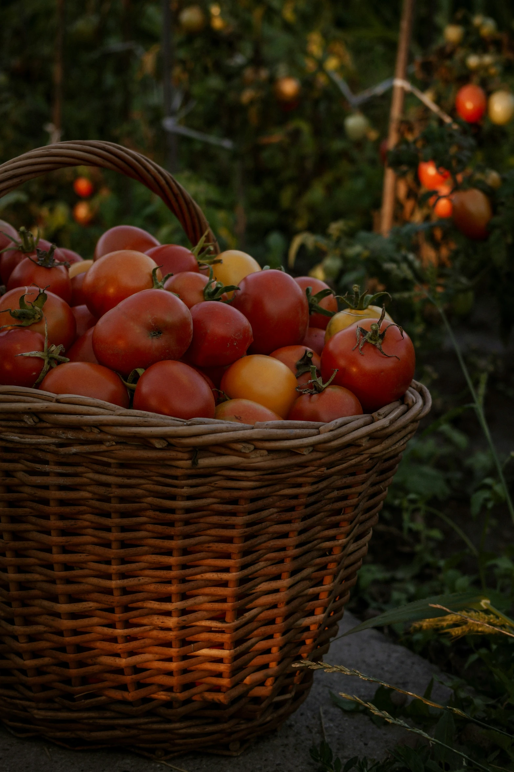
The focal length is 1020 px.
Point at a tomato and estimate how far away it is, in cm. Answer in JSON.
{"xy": [370, 363], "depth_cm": 80.9}
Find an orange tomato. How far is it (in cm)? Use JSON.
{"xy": [117, 279], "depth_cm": 84.7}
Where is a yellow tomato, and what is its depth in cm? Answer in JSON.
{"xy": [262, 383], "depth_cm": 81.6}
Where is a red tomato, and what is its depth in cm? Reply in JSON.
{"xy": [142, 330], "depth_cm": 78.8}
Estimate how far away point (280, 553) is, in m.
0.77
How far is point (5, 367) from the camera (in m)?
0.79
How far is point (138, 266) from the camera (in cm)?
86.0
